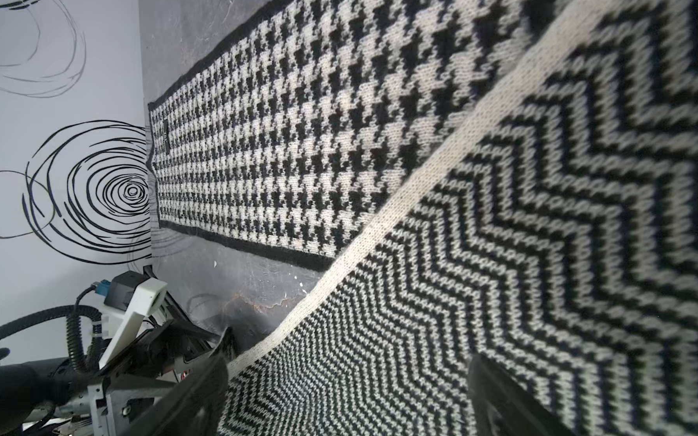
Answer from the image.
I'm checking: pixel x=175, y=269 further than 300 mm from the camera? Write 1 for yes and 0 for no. 1
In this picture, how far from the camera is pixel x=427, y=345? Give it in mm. That's 165 mm.
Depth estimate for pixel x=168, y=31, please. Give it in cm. Its depth is about 43.3 cm.
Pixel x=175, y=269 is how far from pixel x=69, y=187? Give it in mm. roughly 316 mm
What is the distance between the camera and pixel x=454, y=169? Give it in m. Close to 0.145 m.
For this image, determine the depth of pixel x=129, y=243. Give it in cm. Estimated at 65.6 cm.
